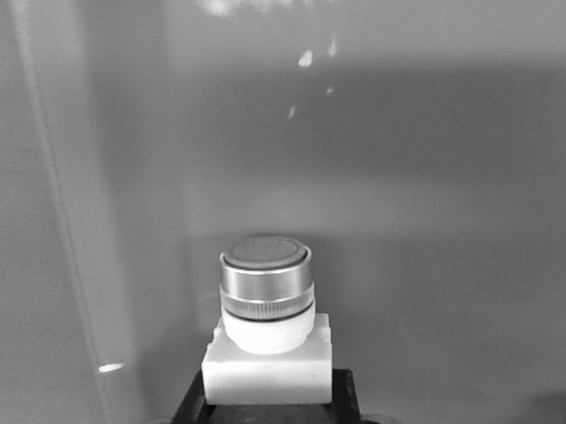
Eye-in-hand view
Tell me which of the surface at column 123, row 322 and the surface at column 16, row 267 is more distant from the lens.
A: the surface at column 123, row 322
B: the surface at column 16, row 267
B
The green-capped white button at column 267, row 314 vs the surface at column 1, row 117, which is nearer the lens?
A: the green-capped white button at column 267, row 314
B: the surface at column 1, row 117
A
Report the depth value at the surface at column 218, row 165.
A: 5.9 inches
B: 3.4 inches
A
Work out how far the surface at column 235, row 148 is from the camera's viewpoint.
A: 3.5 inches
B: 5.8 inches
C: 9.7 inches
B
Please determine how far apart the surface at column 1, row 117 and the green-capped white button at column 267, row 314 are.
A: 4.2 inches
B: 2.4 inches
A
